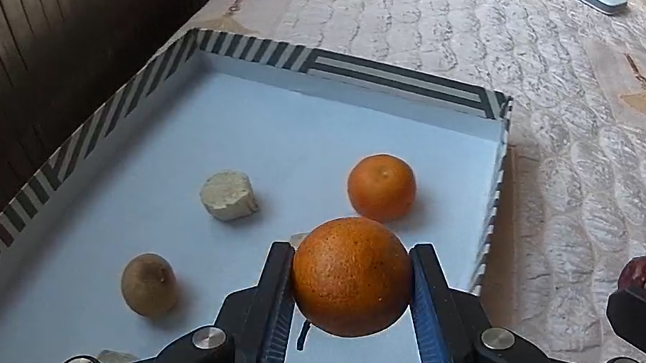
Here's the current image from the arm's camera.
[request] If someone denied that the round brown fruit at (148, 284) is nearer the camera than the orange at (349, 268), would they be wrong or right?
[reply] right
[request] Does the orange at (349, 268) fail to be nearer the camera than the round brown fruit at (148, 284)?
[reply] no
